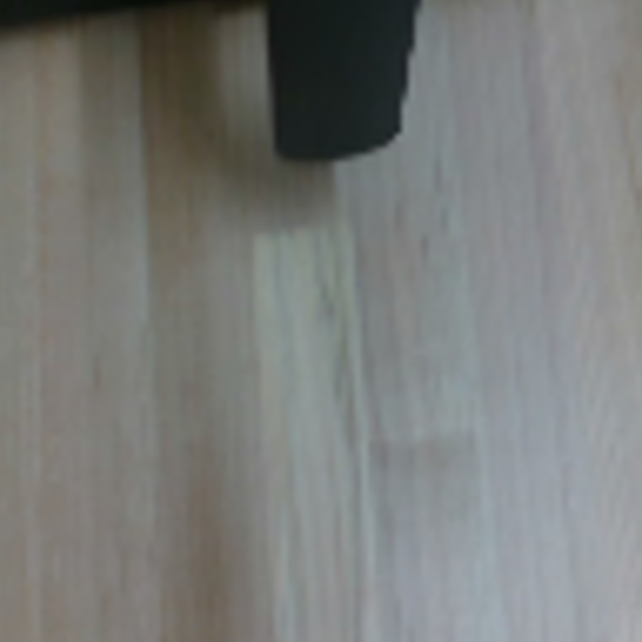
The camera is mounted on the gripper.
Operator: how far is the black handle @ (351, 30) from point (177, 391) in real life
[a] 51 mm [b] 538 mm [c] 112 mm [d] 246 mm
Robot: c
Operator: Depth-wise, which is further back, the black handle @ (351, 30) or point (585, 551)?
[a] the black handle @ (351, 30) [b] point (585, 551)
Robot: b
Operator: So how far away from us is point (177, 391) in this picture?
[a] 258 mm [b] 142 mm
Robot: a
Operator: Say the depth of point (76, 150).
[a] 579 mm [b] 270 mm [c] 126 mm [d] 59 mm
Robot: b
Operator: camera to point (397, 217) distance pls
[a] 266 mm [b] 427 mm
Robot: a
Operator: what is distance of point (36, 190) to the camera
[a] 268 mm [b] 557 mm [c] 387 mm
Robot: a
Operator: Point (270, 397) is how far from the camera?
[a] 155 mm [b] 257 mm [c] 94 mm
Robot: b
